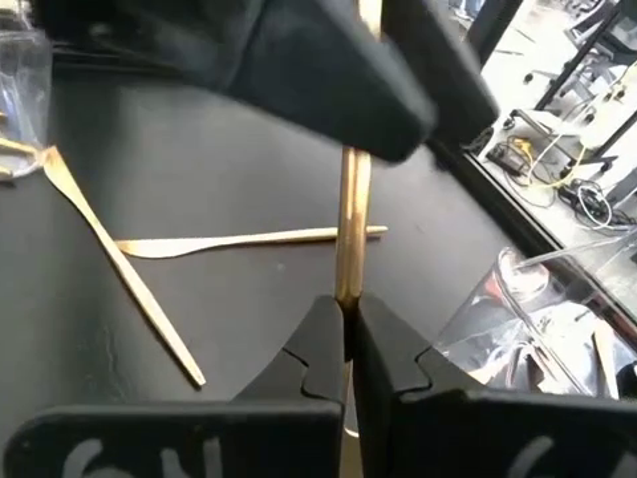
the spot at column 206, row 336 distance to camera (inches): 10.5
range delta the spot at column 52, row 181 minus the spot at column 406, row 138 (inches): 8.4
depth to the spot at column 519, row 67 (inches): 160.4
range the spot at column 406, row 138 to the spot at column 206, row 336 (inches): 8.4
distance from camera to the spot at column 247, row 230 (inches): 13.4
